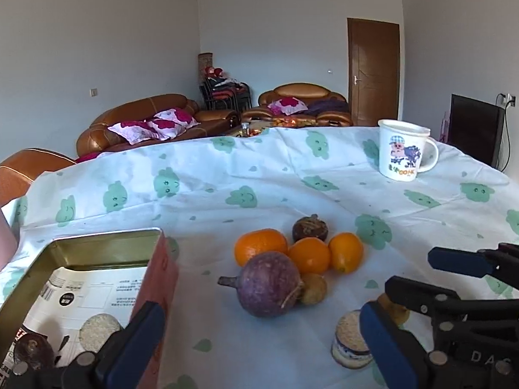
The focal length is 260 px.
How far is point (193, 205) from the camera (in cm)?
36.1
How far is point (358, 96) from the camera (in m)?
3.747
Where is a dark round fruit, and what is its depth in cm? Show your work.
Location: (310, 226)
Edge pixels: (292, 228), (327, 227)
Span in pixels = √((327 − 292)² + (228 − 227)²) = 35 px
Physical span ≈ 3.7 cm
Distance from the camera = focal length × physical span ÷ span in pixels = 260 × 3.7 ÷ 35 = 27.5 cm
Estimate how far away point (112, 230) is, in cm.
31.9
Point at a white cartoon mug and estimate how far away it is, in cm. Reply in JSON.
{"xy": [404, 141], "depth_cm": 37.0}
